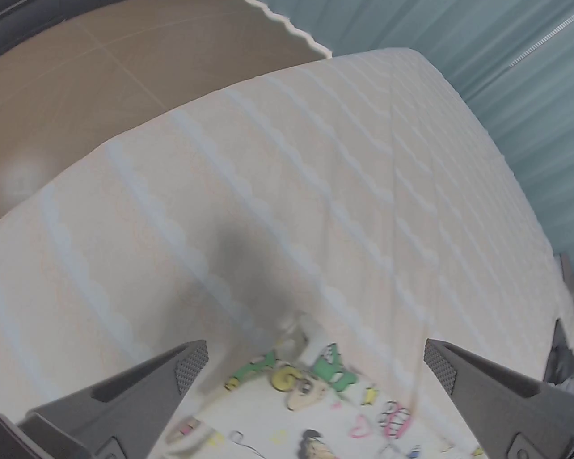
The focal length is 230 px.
Input: Which is the far one, the surface at (x=158, y=330) or the surface at (x=381, y=63)? Answer in JSON.
Output: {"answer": "surface at (x=381, y=63)"}
Input: Please report the distance between the lens and the surface at (x=443, y=111). Use centimetres. Answer in JSON.
Output: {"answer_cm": 54.4}
Input: What's the range from the camera to the surface at (x=120, y=165)? Use centimetres. Answer in JSON.
Output: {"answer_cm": 18.5}
Input: whether the surface at (x=269, y=50) is farther from the viewer than the surface at (x=268, y=160)
Answer in JSON.
Output: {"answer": true}
Input: The surface at (x=446, y=128) closer than 100 cm to the lens? Answer in JSON.
Output: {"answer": true}
